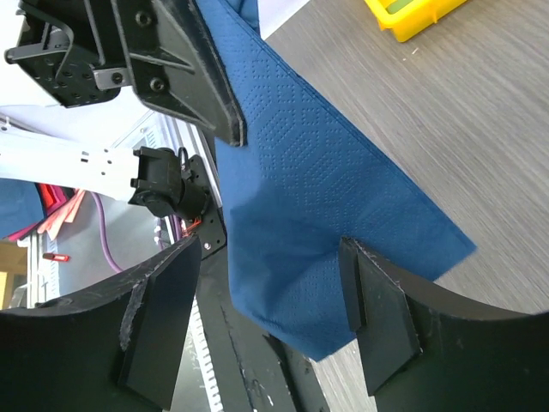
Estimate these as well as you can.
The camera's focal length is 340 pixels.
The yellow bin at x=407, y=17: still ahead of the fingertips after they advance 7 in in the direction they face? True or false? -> true
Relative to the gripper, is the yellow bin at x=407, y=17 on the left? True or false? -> false
